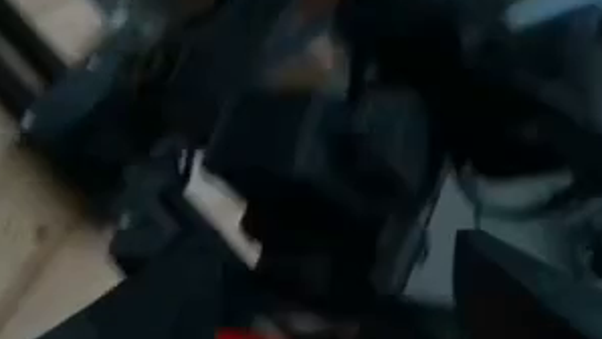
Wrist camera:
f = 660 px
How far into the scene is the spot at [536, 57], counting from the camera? Roughly 0.249 metres.
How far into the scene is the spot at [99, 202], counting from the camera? Roughly 0.527 metres.
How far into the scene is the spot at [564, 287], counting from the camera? Roughly 0.082 metres.
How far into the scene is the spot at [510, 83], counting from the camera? Roughly 0.253 metres.
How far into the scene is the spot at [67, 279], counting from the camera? Roughly 0.477 metres.
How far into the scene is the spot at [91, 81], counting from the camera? Roughly 0.502 metres.
